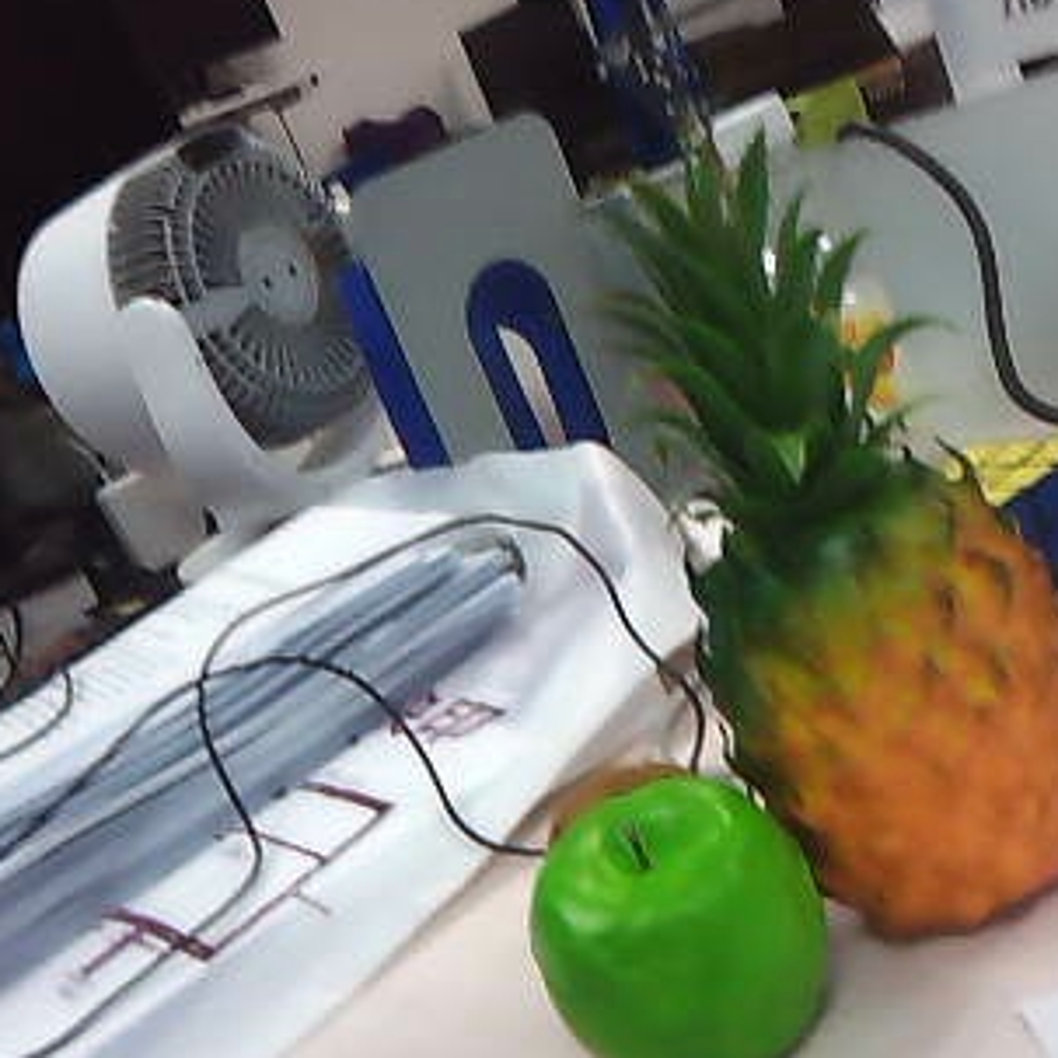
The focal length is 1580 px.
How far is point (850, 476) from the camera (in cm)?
41.0
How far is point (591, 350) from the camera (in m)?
0.926
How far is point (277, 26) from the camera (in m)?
4.211
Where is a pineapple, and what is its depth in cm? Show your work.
Location: (906, 700)
Opposite edges: (650, 187), (1010, 906)
Size in pixels = √((1010 − 650)² + (906 − 187)²) = 804 px
Real size ≈ 21.3 cm
Distance from the camera = focal length × real size ÷ size in pixels = 1580 × 21.3 ÷ 804 = 41.9 cm
